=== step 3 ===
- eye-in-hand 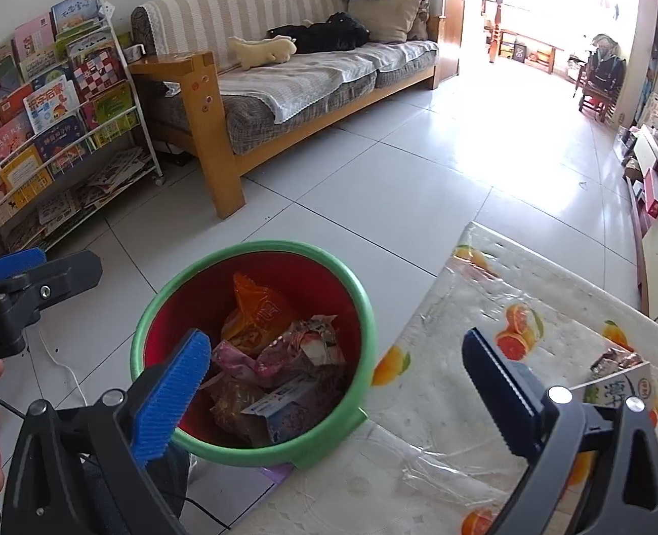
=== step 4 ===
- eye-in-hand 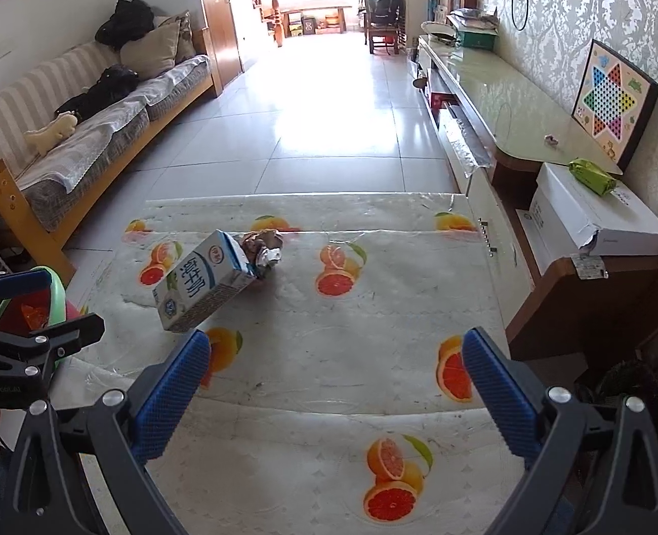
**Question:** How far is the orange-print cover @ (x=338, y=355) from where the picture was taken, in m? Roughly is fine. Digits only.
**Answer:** 0.29

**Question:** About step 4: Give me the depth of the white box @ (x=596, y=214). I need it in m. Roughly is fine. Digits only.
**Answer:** 0.41

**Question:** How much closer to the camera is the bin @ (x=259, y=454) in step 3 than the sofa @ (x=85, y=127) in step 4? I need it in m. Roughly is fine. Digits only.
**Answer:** 0.86

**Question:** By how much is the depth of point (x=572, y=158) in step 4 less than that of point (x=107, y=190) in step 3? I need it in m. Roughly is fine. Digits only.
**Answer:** 0.54

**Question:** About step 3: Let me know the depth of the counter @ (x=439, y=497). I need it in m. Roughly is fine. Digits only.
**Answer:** 0.20

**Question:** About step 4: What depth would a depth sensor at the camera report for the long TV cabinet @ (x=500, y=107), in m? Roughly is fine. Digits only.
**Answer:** 0.73

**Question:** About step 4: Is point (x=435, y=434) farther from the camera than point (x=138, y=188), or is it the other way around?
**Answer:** point (x=138, y=188)

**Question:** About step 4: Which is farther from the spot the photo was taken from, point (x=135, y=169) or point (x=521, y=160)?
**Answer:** point (x=135, y=169)

